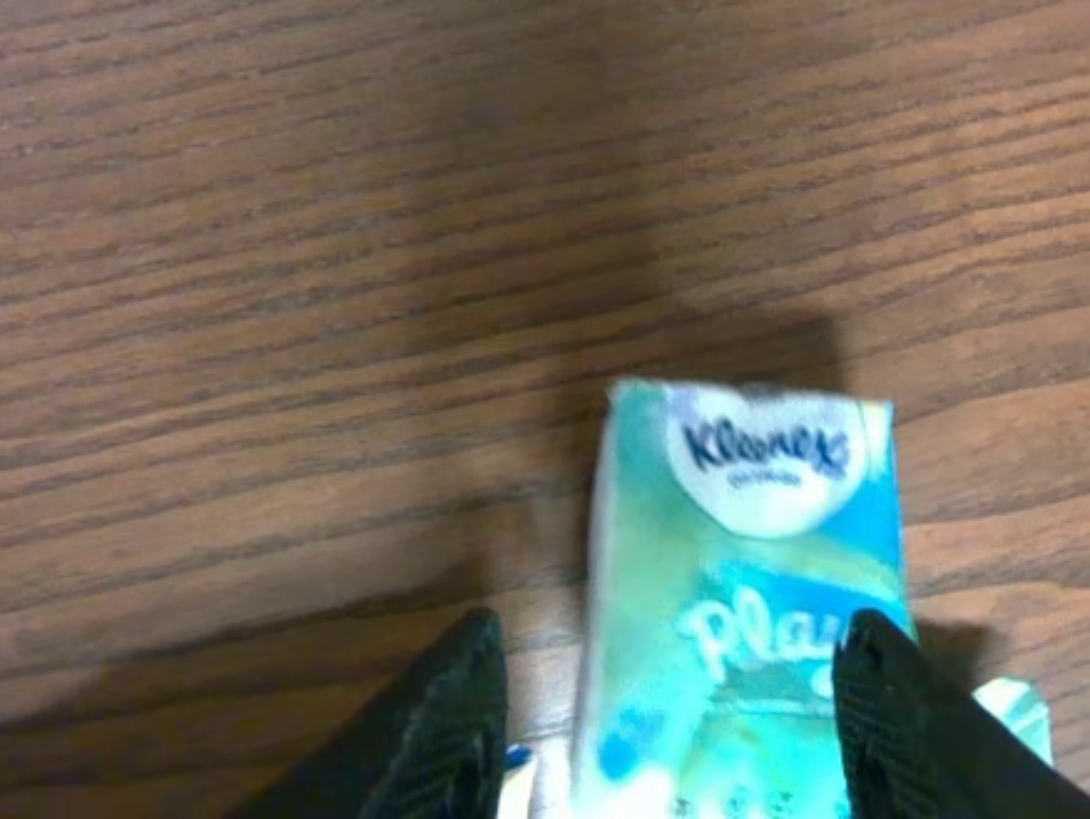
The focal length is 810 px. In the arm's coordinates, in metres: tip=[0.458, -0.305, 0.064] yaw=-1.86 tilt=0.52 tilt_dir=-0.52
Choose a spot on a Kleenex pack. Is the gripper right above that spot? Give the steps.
Kleenex pack: pixel (745, 494)
Where the gripper would land: (635, 606)
Error right in the picture ≈ 0.017 m
Error up in the picture ≈ 0.017 m
Picture right, in the arm's axes = (cos(yaw), sin(yaw)) = (cos(-1.86), sin(-1.86)) = (-0.285, -0.958)
Picture up, in the arm's axes = (-sin(yaw), cos(yaw)) = (0.958, -0.285)
Move = error right × picture right + error up × picture up = 0.017 × (-0.285, -0.958) + 0.017 × (0.958, -0.285) = (0.011, -0.021) m
Target = tip + move = (0.458, -0.305) + (0.011, -0.021) = (0.469, -0.326) m
Distance to move = √(0.011² + (-0.021)²) = 0.024 m
Lined up (within 0.02 m)? 0.024 ≥ 0.02, so no
